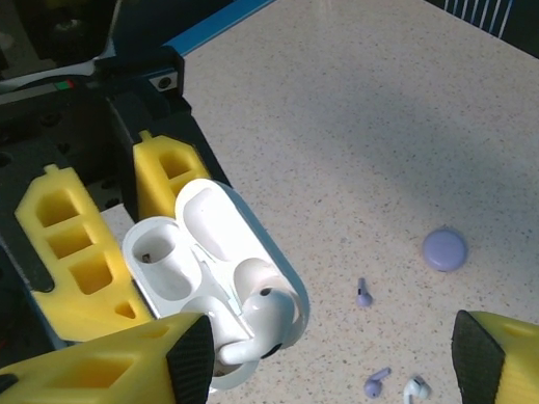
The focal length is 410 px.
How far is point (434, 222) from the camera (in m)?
0.50
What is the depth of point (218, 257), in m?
0.13
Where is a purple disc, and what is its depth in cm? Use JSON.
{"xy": [445, 248], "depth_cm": 45.8}
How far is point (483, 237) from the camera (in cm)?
47.9
